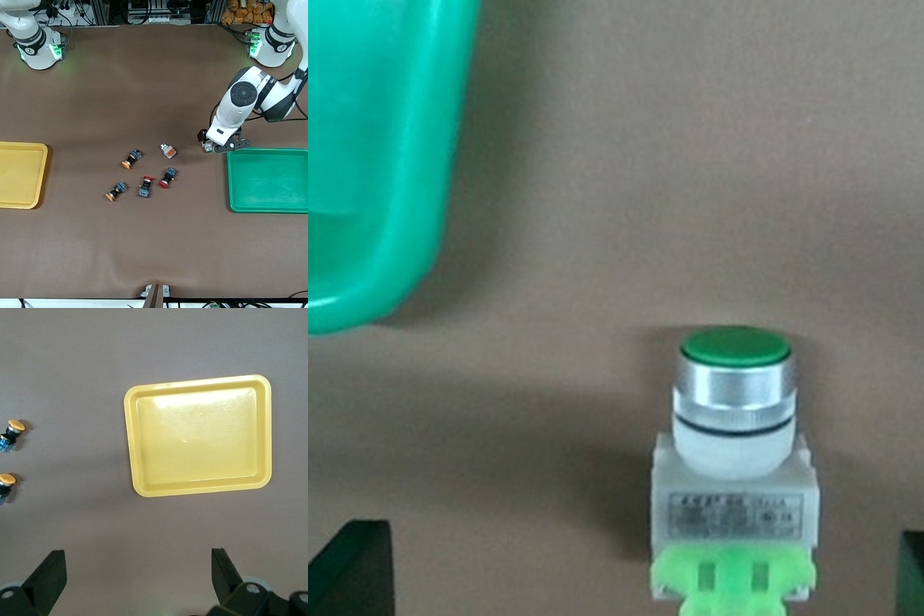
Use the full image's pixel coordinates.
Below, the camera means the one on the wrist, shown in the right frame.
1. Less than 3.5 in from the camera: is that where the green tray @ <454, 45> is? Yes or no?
No.
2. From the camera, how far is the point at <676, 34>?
18.7 cm.
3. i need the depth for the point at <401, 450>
22.1 cm.
